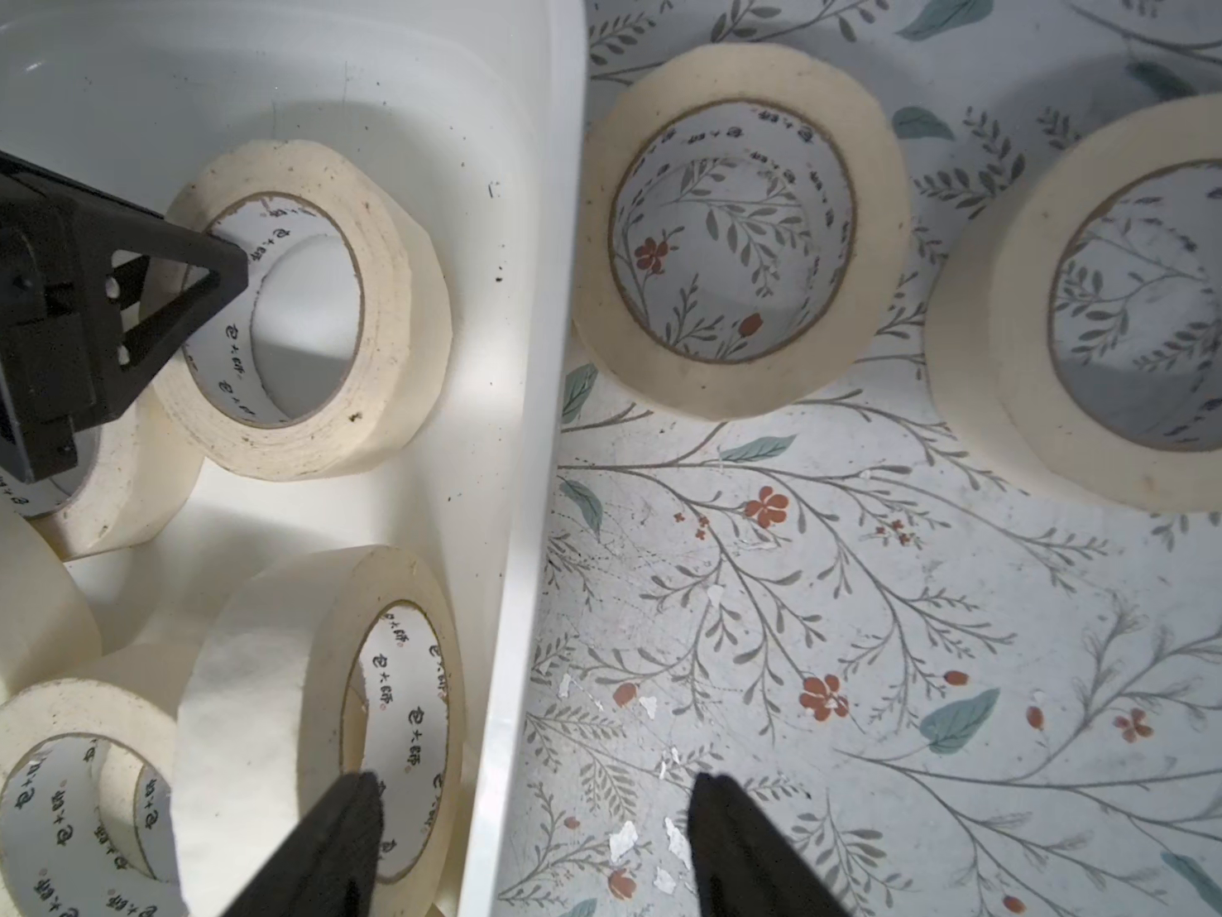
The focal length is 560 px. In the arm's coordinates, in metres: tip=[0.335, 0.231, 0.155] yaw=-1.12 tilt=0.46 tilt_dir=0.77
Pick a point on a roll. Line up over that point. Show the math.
Roll: pixel (335, 632)
Where the gripper would land: (595, 604)
Offset right in the picture ≈ -0.067 m
Offset up in the picture ≈ 0.011 m, after correcting for the viewing angle (in raw pixels, the point is below the landing spot)
Picture right, in the arm's axes = (cos(yaw), sin(yaw)) = (cos(-1.12), sin(-1.12)) = (0.436, -0.900)
Picture up, in the arm's axes = (-sin(yaw), cos(yaw)) = (0.900, 0.436)
Move = offset right × picture right + offset up × picture up = -0.067 × (0.436, -0.900) + 0.011 × (0.900, 0.436) = (-0.019, 0.065) m
New position = tip + move = (0.335, 0.231) + (-0.019, 0.065) = (0.316, 0.296) m
Length of the move = √((-0.019)² + 0.065²) = 0.068 m
Already lined up (within 0.02 m)? 0.068 ≥ 0.02, so no
